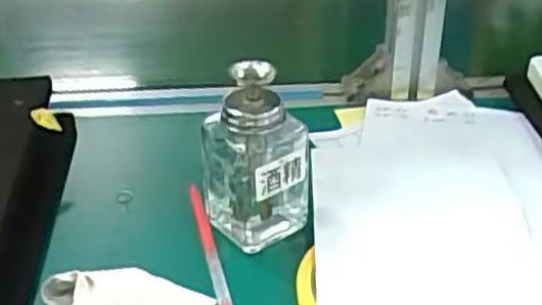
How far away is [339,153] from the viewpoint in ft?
1.883

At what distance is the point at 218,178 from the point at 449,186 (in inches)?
6.65

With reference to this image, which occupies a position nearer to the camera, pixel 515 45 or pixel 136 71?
pixel 136 71

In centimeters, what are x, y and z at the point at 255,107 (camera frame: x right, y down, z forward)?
(-0.9, -2.7, 45.8)

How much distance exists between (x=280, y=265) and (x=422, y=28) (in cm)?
24.4

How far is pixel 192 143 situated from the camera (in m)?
0.585

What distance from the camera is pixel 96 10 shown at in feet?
2.849

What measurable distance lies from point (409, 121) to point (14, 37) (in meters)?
0.593

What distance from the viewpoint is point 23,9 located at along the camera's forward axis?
964 mm

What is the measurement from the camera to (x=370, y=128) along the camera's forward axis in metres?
0.605

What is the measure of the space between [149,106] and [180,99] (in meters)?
0.027

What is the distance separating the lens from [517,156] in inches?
22.14

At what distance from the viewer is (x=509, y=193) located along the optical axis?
0.526 metres

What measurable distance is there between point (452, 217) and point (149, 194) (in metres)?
0.239

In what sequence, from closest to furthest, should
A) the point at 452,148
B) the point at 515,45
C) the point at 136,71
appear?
the point at 452,148 → the point at 136,71 → the point at 515,45

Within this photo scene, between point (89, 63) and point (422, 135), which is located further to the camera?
point (89, 63)

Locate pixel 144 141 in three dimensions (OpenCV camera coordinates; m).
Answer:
(-0.100, -0.008, 0.614)

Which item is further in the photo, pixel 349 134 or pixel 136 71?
pixel 136 71

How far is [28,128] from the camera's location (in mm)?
565

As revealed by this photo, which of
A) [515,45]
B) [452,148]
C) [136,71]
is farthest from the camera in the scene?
[515,45]

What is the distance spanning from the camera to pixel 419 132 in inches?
23.32

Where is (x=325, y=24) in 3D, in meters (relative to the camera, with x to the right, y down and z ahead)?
(0.070, -0.162, 0.936)

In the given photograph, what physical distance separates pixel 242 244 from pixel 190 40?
40.9cm
